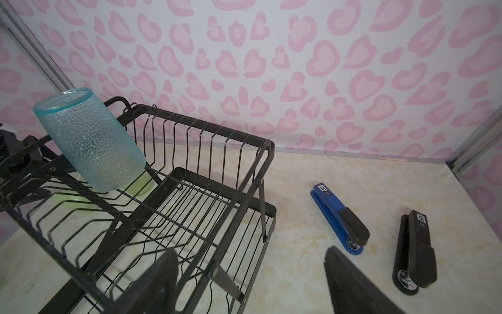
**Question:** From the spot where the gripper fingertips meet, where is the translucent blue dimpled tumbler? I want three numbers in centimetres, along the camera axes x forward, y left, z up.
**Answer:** [12.5, 19.1, 6.5]

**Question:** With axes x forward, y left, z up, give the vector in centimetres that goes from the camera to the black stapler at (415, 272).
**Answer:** [28.2, -26.8, -17.1]

